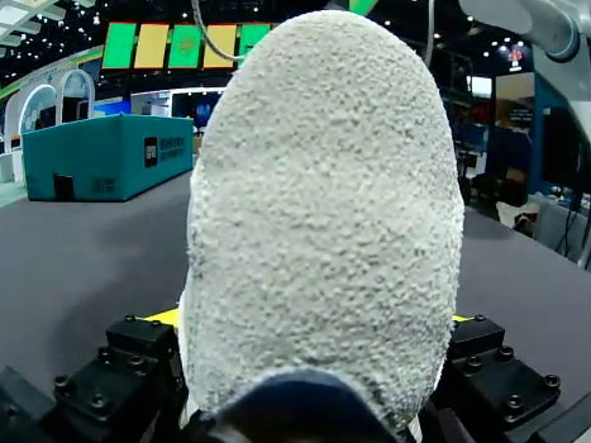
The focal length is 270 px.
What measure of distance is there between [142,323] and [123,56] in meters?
5.949

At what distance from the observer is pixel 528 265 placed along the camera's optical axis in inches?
8.04

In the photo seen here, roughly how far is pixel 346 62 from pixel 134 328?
0.099m

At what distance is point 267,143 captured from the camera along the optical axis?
55mm

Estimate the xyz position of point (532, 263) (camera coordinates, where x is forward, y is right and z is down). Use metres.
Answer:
(0.206, 0.258, 0.051)

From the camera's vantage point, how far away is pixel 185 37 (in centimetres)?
409.4

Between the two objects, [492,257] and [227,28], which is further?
[227,28]

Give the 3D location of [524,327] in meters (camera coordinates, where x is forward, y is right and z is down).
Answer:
(0.121, 0.153, 0.076)

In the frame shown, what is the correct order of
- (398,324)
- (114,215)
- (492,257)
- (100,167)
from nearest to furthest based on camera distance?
1. (398,324)
2. (492,257)
3. (114,215)
4. (100,167)

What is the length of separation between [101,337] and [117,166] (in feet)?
1.086

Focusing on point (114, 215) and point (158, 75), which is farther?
point (158, 75)

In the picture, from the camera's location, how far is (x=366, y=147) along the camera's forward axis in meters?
0.053

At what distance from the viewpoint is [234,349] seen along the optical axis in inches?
2.09

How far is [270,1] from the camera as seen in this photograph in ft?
13.008

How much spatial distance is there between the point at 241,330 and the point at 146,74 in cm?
585.4

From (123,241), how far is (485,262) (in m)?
0.374

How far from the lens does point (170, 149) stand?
21.23 inches

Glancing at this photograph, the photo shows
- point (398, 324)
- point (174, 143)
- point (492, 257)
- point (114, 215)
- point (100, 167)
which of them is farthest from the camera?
point (174, 143)

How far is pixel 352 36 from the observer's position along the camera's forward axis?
53 millimetres

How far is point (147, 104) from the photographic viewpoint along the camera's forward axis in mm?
4369

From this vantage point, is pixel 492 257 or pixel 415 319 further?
pixel 492 257

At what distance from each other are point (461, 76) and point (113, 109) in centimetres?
587.5

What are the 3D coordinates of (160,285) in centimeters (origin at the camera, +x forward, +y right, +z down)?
(17.7, -10.0, 4.8)
